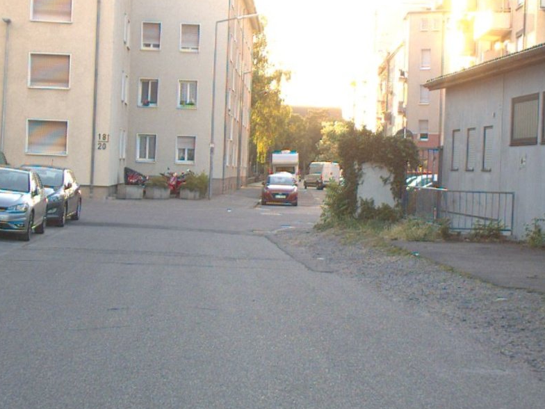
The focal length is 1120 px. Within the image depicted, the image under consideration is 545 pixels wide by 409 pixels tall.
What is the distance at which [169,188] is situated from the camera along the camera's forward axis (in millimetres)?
52576

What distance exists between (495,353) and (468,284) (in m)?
5.88

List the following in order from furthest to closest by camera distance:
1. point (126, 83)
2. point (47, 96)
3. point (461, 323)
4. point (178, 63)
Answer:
point (178, 63) → point (126, 83) → point (47, 96) → point (461, 323)

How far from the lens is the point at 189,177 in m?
54.3

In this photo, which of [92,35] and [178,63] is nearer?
[92,35]

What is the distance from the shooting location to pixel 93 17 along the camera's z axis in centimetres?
4843

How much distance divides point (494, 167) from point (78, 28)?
26543mm

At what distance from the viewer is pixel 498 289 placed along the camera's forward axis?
591 inches

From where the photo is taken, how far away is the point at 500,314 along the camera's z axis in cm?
1260

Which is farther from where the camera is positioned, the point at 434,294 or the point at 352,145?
the point at 352,145

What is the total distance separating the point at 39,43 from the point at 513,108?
1106 inches

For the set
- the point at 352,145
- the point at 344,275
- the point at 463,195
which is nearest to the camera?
the point at 344,275

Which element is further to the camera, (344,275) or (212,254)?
(212,254)

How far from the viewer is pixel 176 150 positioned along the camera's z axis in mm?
65362

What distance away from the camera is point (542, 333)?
10.9 metres

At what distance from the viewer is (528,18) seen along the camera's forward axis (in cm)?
5798

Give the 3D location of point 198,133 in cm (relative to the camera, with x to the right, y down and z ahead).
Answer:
(-433, -392, 6530)

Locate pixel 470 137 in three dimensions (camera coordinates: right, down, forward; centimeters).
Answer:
(511, -164, 2897)

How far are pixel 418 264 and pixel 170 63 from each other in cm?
4797

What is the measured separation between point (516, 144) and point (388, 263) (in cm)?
684

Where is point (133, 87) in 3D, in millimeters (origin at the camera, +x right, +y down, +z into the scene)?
(-8138, -6522, 65324)

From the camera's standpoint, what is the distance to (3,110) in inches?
1902

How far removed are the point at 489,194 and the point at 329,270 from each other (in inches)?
368
